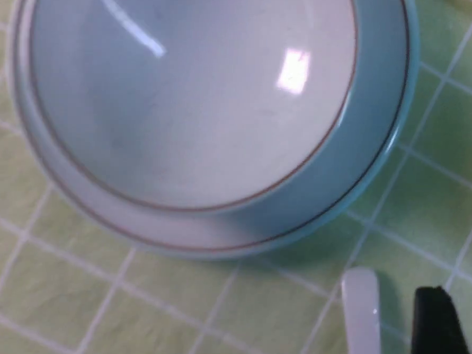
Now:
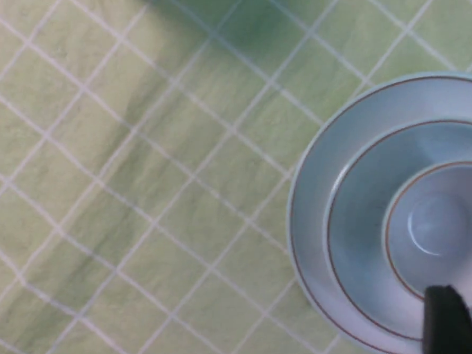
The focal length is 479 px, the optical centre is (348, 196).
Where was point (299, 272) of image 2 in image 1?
[45, 159]
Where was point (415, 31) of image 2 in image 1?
out of view
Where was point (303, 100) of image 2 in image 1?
out of view
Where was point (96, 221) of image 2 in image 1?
out of view
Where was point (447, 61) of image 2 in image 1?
out of view
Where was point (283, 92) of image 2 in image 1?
out of view
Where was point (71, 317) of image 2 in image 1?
out of view
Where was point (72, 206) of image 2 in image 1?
out of view
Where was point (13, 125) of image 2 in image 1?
out of view
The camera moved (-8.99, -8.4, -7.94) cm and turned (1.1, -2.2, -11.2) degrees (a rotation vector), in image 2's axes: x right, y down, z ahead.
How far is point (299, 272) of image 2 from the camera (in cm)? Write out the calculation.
In image 1: (45, 159)
Lens distortion: small
With the camera's turn undone = (45, 159) rotated by (-1.1, 2.2, 11.2) degrees = (82, 114)
Parallax in x = 82 - 299 = -217 px
Pixels from centre = 82 - 348 = -266 px
Depth = (focal length * move right - pixels from centre * move ahead) / parallax = (479 * (-8.99) - (-266) * (-7.94)) / (-217) = (-4306.21 - 2112.04) / (-217) = -6418.25 / (-217) = 29.6 cm
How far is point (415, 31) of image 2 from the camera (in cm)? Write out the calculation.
In image 1: out of view, so can't triangulate
Estimated depth ~ 30.5 cm
